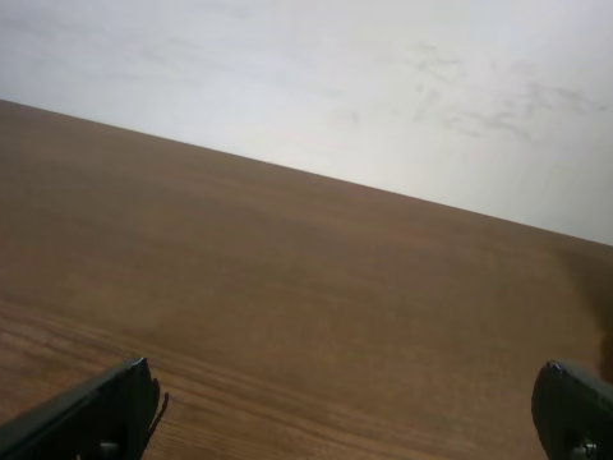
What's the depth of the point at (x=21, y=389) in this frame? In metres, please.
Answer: 0.276
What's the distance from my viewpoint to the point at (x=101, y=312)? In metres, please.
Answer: 0.340
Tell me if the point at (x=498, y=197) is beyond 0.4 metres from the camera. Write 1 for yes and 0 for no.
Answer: 1
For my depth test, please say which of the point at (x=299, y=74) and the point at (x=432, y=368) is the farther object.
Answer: point at (x=299, y=74)
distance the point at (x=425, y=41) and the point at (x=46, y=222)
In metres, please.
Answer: 0.477
